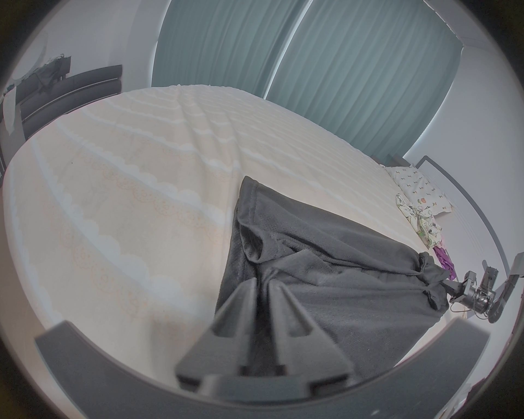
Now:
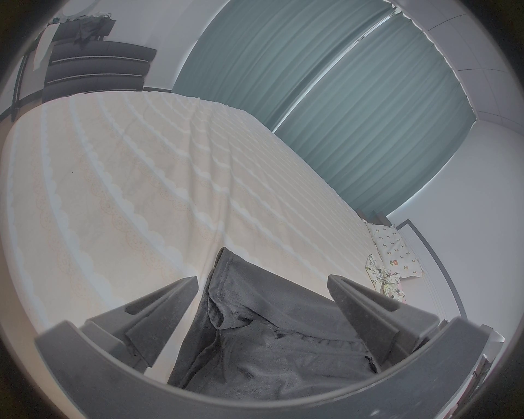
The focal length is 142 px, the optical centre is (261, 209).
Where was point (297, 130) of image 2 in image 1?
[288, 90]
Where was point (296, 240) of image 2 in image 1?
[321, 177]
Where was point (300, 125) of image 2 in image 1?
[289, 85]
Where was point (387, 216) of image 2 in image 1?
[404, 157]
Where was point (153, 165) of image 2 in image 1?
[152, 135]
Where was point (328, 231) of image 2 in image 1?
[350, 171]
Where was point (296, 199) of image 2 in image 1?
[307, 145]
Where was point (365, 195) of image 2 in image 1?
[376, 140]
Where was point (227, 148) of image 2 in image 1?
[222, 112]
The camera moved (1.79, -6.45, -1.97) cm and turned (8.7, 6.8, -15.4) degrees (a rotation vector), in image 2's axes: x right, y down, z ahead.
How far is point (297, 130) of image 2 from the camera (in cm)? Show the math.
Match in image 1: (288, 90)
Lens distortion: too large to triangulate
Estimated depth ≈ 136.3 cm
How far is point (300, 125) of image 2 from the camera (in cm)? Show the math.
Match in image 1: (289, 85)
Lens distortion: too large to triangulate
Estimated depth ≈ 133.3 cm
